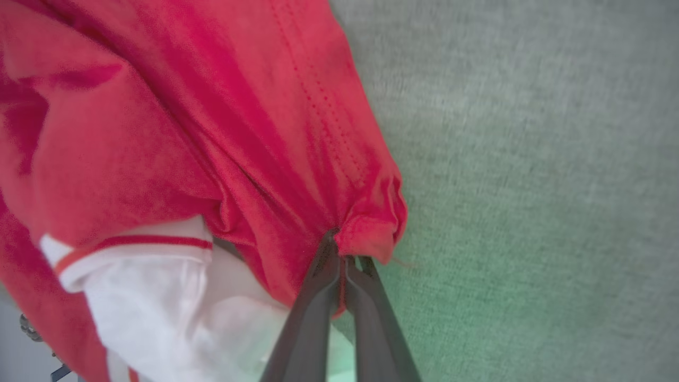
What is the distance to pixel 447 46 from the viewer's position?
3.00 inches

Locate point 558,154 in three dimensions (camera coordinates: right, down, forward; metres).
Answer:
(0.066, -0.011, 0.077)

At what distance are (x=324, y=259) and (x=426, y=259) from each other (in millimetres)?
37

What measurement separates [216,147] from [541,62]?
0.106 metres

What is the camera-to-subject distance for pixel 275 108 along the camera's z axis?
0.276ft

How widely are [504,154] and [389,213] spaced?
0.130 ft

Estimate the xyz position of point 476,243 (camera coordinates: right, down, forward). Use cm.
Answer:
(4.6, 1.8, 8.7)

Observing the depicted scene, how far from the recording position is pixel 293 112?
84 mm

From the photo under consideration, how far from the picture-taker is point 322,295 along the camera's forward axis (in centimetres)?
6.8

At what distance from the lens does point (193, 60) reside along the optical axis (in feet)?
0.279

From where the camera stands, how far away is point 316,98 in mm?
82

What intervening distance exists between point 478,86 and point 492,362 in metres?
0.101

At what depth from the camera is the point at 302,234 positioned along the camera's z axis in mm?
95

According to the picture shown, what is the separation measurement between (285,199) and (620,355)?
13.5cm

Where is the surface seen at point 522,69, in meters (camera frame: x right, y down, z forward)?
(0.053, -0.035, 0.074)

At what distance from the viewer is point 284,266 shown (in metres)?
0.094

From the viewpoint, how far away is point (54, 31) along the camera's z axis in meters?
0.082

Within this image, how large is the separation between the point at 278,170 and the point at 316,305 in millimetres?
46
